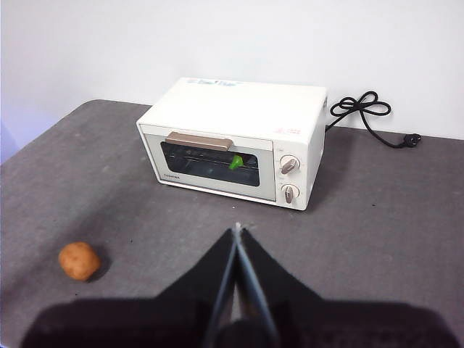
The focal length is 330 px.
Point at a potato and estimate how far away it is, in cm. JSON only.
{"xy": [80, 261], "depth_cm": 60.6}
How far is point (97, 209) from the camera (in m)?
0.775
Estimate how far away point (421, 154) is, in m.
0.820
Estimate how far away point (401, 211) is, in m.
0.688
